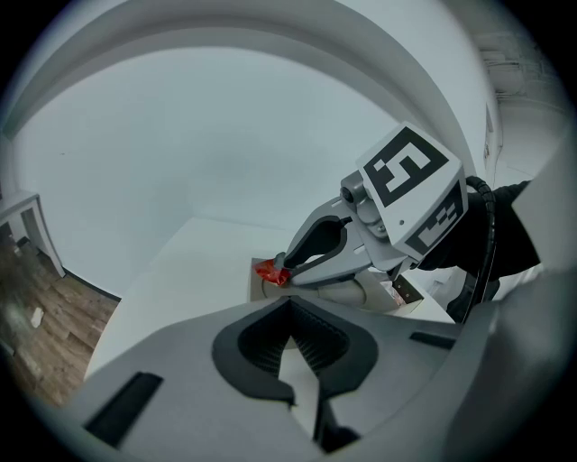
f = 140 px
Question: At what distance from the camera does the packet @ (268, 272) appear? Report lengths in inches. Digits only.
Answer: 6.4

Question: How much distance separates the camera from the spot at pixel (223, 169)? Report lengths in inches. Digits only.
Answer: 14.4

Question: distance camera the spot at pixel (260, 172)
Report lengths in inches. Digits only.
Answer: 15.5

